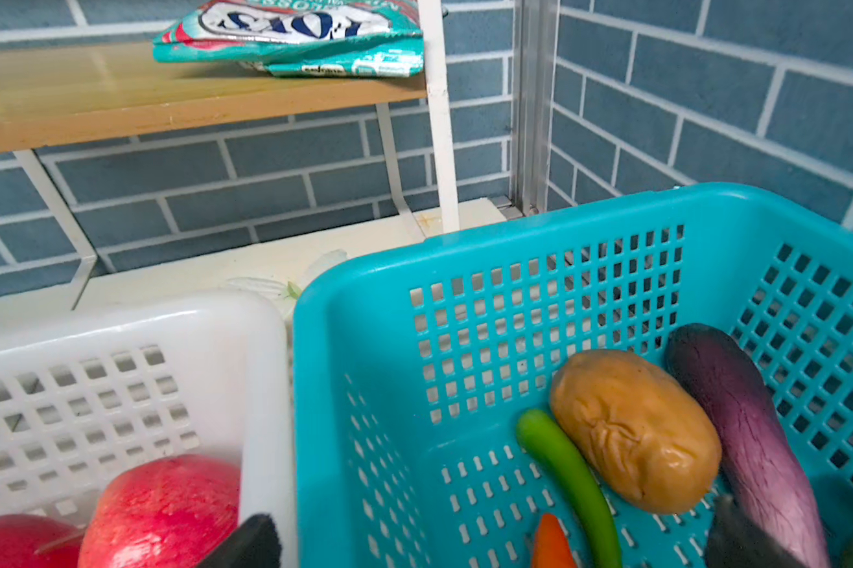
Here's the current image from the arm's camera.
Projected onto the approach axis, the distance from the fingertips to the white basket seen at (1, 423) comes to 0.069 metres.
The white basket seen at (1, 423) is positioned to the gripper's left.
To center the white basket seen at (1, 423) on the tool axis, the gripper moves 0.186 metres to the left and 0.034 metres down.
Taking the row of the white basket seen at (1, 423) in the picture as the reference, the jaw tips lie below it.
